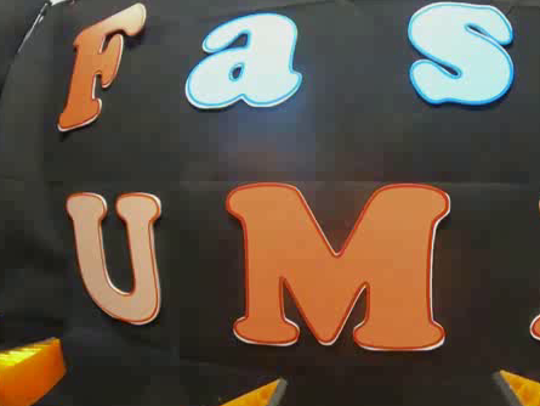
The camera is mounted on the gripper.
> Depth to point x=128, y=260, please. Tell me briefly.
Close to 73.3 centimeters.
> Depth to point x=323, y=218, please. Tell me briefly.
Close to 61.8 centimeters.
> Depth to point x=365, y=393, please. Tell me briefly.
Close to 59.3 centimeters.
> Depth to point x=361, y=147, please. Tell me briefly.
Close to 60.6 centimeters.
